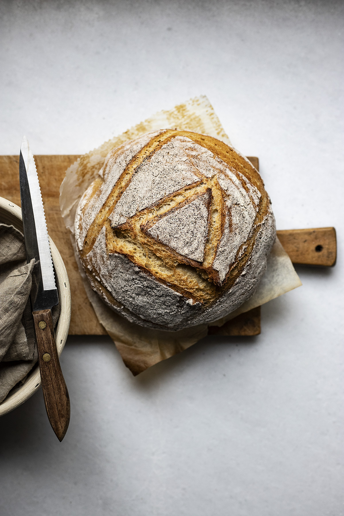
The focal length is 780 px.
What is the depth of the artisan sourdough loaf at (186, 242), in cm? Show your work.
Opposite edges: (173, 130), (175, 331)
Physical size parallel to the image plane ≈ 20.7 cm
Apparent size = √((175 - 173)² + (331 - 130)²) = 201 px
Distance = focal length × physical size / apparent size = 780 × 20.7 / 201 = 80.3 cm
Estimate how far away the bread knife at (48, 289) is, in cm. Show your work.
Opposite edges: (27, 141), (60, 440)
Physical size parallel to the image plane ≈ 30.4 cm
Apparent size = √((60 - 27)² + (440 - 141)²) = 301 px
Distance = focal length × physical size / apparent size = 780 × 30.4 / 301 = 78.8 cm
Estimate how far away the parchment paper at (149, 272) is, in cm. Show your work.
Opposite edges: (117, 137), (223, 325)
Physical size parallel to the image plane ≈ 24.6 cm
Apparent size = √((223 - 117)² + (325 - 137)²) = 216 px
Distance = focal length × physical size / apparent size = 780 × 24.6 / 216 = 88.8 cm
